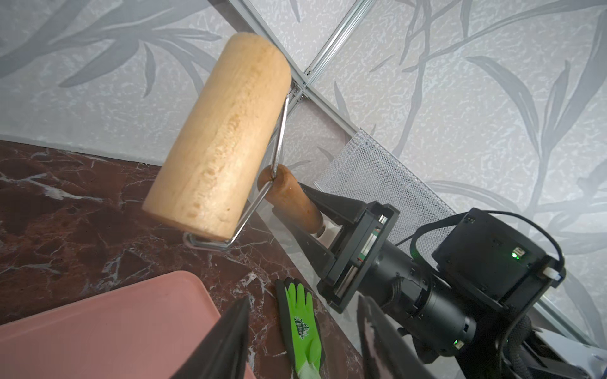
1. Is the gripper's horizontal pixel coordinate smaller or larger than the tan wooden roller at (x=199, y=192)'s, when x is measured from the right edge of the camera image?
(A) smaller
(B) larger
A
2. Slicing the image top to bottom at a point between the tan wooden roller at (x=199, y=192) and the green glove at (x=296, y=305), would the tan wooden roller at (x=199, y=192) be in the left or right half?
(A) left
(B) right
A
3. In a depth image where larger numbers mean farther from the camera, which would have the smaller value, the green glove at (x=296, y=305) or the tan wooden roller at (x=199, y=192)?
(A) the green glove
(B) the tan wooden roller
B
